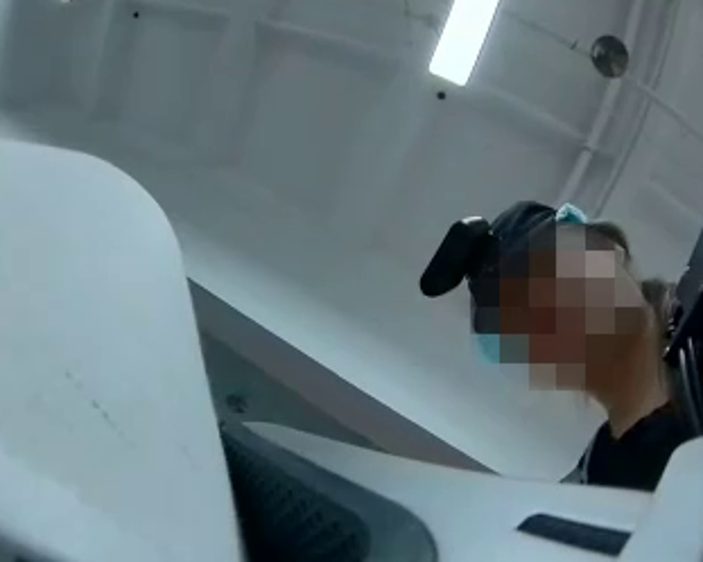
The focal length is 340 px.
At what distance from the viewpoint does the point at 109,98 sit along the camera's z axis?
2.461 meters

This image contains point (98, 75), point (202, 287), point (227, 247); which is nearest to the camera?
point (202, 287)

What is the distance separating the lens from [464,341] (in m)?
2.170

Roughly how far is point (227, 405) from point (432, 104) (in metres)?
2.680

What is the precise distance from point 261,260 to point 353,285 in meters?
0.585

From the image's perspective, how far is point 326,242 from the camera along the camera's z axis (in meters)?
2.417

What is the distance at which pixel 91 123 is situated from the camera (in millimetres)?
2431

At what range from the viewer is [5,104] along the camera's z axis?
2.042m

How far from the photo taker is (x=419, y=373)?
1764mm

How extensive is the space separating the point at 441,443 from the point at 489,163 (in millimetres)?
1653

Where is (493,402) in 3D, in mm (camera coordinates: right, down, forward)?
(773, 636, 1849)

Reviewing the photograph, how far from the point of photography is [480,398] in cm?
182.4

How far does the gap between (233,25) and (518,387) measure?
3.187 m

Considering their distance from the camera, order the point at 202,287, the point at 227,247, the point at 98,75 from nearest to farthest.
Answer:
1. the point at 202,287
2. the point at 227,247
3. the point at 98,75

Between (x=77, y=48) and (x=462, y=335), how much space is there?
4.147 metres

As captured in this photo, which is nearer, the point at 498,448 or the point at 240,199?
the point at 498,448

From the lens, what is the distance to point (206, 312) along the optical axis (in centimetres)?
146.2

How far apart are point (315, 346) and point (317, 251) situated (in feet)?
2.850

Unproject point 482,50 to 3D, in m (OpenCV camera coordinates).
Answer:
(0.630, -0.960, 1.355)

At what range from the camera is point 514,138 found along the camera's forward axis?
2092mm

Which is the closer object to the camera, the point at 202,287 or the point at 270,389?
the point at 202,287

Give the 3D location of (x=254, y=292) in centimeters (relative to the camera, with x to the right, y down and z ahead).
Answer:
(-47.5, 6.1, 165.6)
